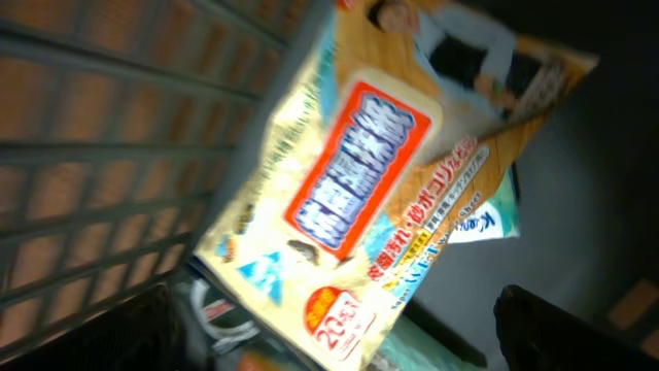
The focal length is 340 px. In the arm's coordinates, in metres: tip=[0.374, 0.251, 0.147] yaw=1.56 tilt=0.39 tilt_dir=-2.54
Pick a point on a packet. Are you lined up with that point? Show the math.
Packet: pixel (323, 242)
Spot straight below the gripper: (365, 233)
Gap right in the picture ≈ -0.021 m
Gap up in the picture ≈ -0.006 m
Picture right, in the arm's axes = (cos(yaw), sin(yaw)) = (cos(1.56), sin(1.56)) = (0.011, 1.000)
Picture up, in the arm's axes = (-sin(yaw), cos(yaw)) = (-1.000, 0.011)
Move = gap right × picture right + gap up × picture up = -0.021 × (0.011, 1.000) + (-0.006) × (-1.000, 0.011) = (0.006, -0.021) m
New position = tip + move = (0.374, 0.251) + (0.006, -0.021) = (0.380, 0.230) m
Distance to move = √(0.006² + (-0.021)²) = 0.022 m
Lined up (within 0.02 m)? 0.022 ≥ 0.02, so no
